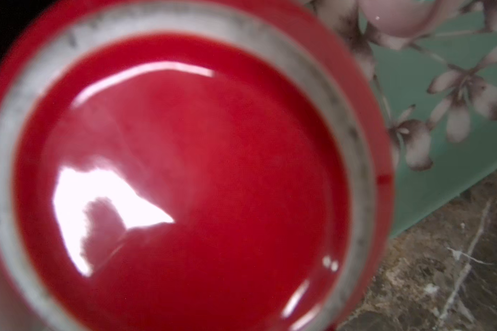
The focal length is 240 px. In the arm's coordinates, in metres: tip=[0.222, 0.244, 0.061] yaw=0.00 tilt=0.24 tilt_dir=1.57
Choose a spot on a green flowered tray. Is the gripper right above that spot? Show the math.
Green flowered tray: pixel (473, 87)
Where the gripper would land: (230, 233)
Error right in the picture ≈ 0.122 m
Error up in the picture ≈ 0.079 m
Picture right, in the arm's axes = (cos(yaw), sin(yaw)) = (cos(0.00), sin(0.00)) = (1.000, 0.000)
Picture up, in the arm's axes = (-sin(yaw), cos(yaw)) = (0.000, 1.000)
Move = error right × picture right + error up × picture up = 0.122 × (1.000, 0.000) + 0.079 × (0.000, 1.000) = (0.122, 0.079) m
Goal = tip + move = (0.222, 0.244) + (0.122, 0.079) = (0.344, 0.323) m
Distance to move = √(0.122² + 0.079²) = 0.145 m
Lined up (within 0.02 m)? 0.145 ≥ 0.02, so no
